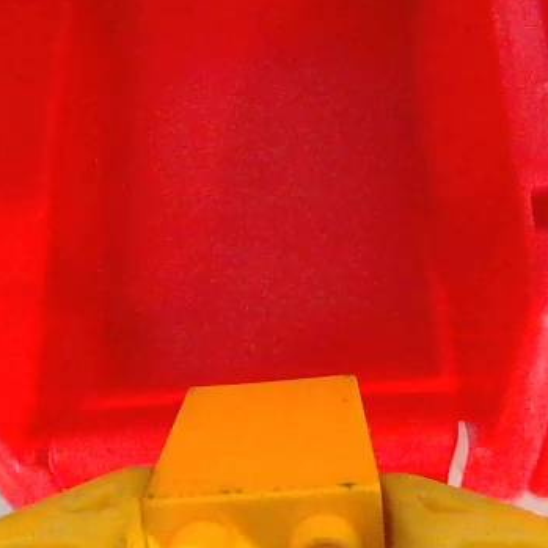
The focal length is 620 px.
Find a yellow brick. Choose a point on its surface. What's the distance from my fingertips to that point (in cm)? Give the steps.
Where the fingertips would meet: pixel (269, 507), depth ≈ 9.3 cm
Yellow brick: pixel (264, 531), depth ≈ 7.8 cm
Ahead = object depth - fingertip depth = 7.8 - 9.3 = -1.5 cm
Right of the fingertips ≈ -0.1 cm
Down from the fingertips ≈ -0.2 cm
Distance = √(ahead² + right² + down²) = √((-1.5)² + (-0.1)² + (-0.2)²) = 1.5 cm
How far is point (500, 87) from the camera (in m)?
0.105
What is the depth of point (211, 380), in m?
0.177
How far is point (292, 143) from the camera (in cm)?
18.3
